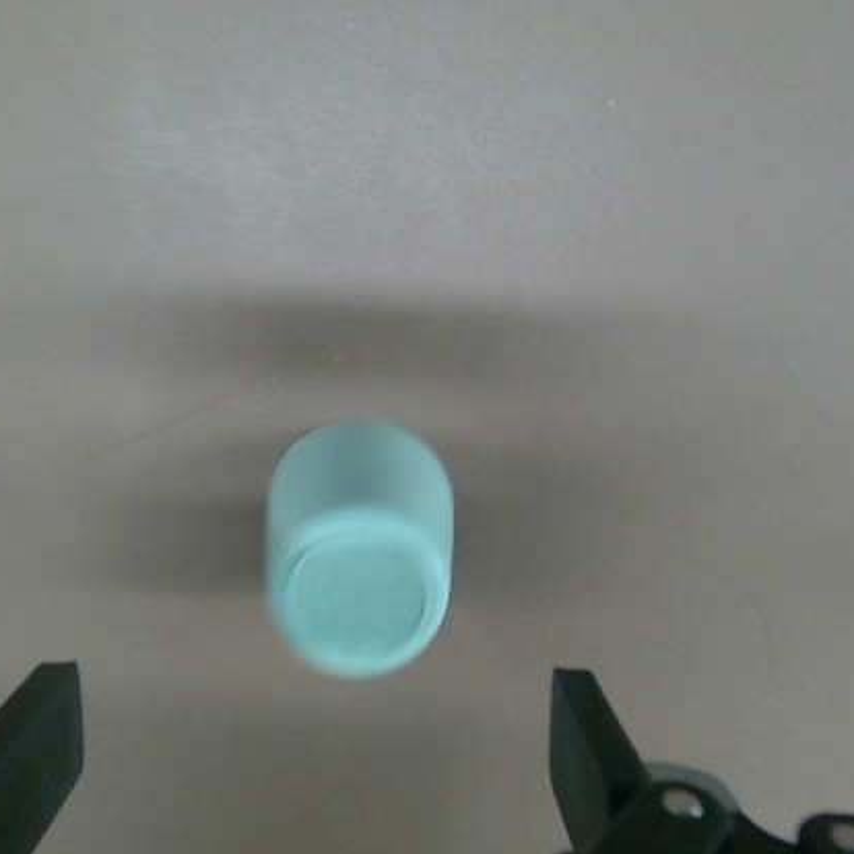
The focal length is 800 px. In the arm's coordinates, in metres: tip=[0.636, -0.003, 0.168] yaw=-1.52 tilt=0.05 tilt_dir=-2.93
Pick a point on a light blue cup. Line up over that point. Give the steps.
Light blue cup: at (359, 506)
Going straight down, the gripper lands at: (335, 558)
Error right in the image ≈ 0.008 m
Error up in the image ≈ 0.014 m
Image right, in the arm's axes = (cos(yaw), sin(yaw)) = (cos(-1.52), sin(-1.52)) = (0.051, -0.999)
Image up, in the arm's axes = (-sin(yaw), cos(yaw)) = (0.999, 0.051)
Move = error right · image right + error up · image up = 0.008 · (0.051, -0.999) + 0.014 · (0.999, 0.051) = (0.014, -0.007) m
Target = tip + move = (0.636, -0.003) + (0.014, -0.007) = (0.650, -0.010) m
Length of the move = √(0.014² + (-0.007)²) = 0.016 m
Lined up before moving (within 0.02 m)? 0.016 < 0.02, so yes
